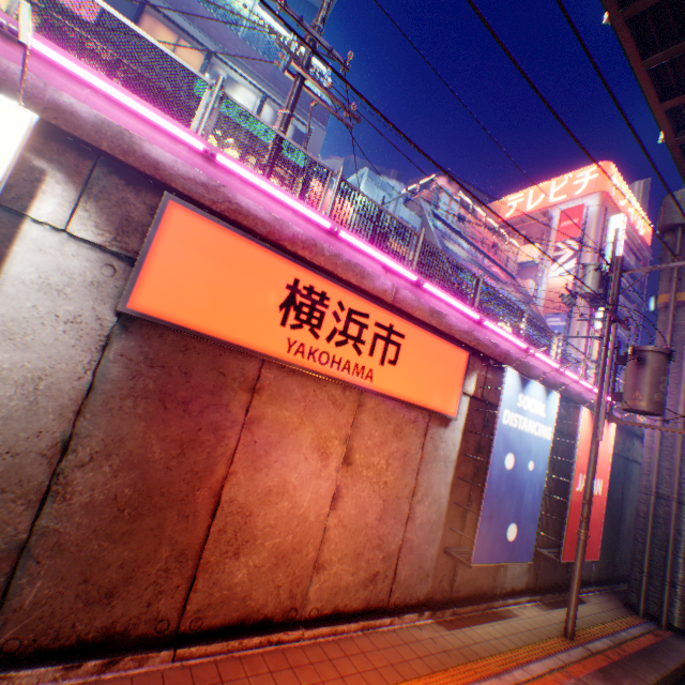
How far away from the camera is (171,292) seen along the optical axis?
4504mm

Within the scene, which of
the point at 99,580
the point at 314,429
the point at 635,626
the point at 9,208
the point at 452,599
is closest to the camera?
the point at 9,208

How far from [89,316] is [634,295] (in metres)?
57.2

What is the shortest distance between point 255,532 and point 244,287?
375 cm

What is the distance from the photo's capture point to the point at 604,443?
1109 centimetres

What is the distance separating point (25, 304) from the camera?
3818 mm

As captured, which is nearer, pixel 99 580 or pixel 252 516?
pixel 99 580

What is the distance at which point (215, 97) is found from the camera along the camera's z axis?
5.54m

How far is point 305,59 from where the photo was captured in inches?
286

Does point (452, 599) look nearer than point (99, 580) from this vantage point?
No

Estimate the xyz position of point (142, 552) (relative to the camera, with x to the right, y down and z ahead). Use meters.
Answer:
(-2.59, 2.73, 4.45)

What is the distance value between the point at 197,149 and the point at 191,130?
739mm

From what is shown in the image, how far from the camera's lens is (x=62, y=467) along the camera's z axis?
3.99 metres

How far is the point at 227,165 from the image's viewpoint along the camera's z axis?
17.0 feet

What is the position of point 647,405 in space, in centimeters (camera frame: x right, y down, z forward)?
(720, 148, 809)

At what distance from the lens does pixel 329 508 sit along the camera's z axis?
6051 mm

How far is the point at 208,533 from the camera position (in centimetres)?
491

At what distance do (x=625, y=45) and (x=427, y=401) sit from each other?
11.5 meters

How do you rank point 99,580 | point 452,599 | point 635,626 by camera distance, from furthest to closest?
point 635,626 > point 452,599 > point 99,580

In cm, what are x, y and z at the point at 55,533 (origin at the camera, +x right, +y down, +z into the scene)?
(-332, 221, 396)

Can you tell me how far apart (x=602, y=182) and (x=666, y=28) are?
125ft

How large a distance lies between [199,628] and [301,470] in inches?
98.0

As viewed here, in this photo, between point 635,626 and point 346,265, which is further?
point 635,626
